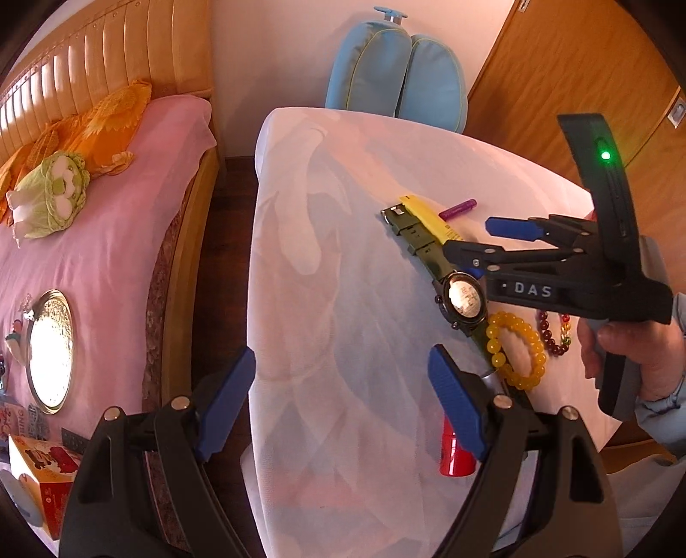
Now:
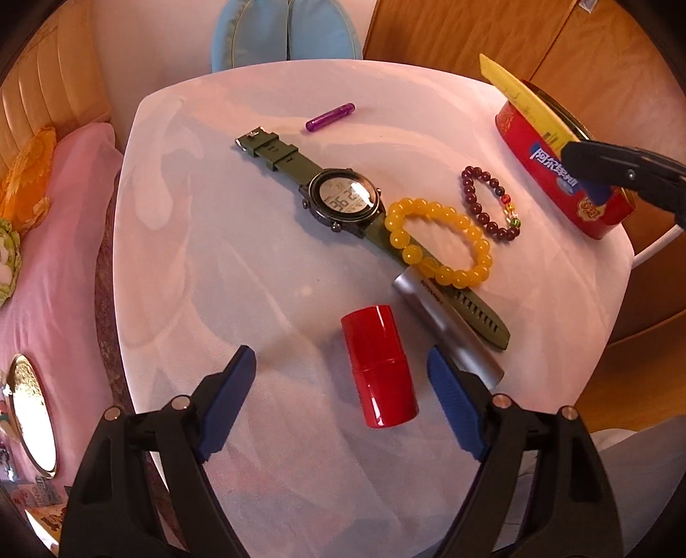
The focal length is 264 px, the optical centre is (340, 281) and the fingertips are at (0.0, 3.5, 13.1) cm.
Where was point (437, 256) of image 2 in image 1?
[512, 363]
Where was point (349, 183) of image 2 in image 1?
[470, 289]
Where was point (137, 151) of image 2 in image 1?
[277, 175]
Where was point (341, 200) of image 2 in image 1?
[463, 304]
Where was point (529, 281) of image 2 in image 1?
[563, 389]
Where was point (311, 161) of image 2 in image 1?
[444, 258]
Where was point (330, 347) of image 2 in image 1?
[430, 415]
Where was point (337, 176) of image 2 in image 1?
[463, 280]
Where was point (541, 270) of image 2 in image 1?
[573, 381]
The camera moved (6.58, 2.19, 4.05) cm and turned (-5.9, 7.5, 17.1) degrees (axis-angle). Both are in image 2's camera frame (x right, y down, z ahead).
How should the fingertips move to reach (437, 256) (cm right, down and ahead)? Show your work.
Match in image 1: (512, 363)
Lens distortion: too large to triangulate
Depth by eye ≈ 16.3 cm
Right of the camera ≈ 6.4 cm
Down from the camera ≈ -1.7 cm
From the fingertips = (right, down, depth) - fingertips = (6.4, -1.7, 16.3) - (0.0, 3.5, 13.1) = (6.4, -5.2, 3.2) cm
Would the fingertips close on that exact spot? no
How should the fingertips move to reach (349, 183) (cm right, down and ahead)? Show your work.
Match in image 1: (470, 289)
Lens distortion: too large to triangulate
Depth by eye ≈ 16.1 cm
Right of the camera ≈ 0.6 cm
Down from the camera ≈ -6.3 cm
From the fingertips = (right, down, depth) - fingertips = (0.6, -6.3, 16.1) - (0.0, 3.5, 13.1) = (0.6, -9.8, 3.0) cm
Would the fingertips close on that exact spot? no
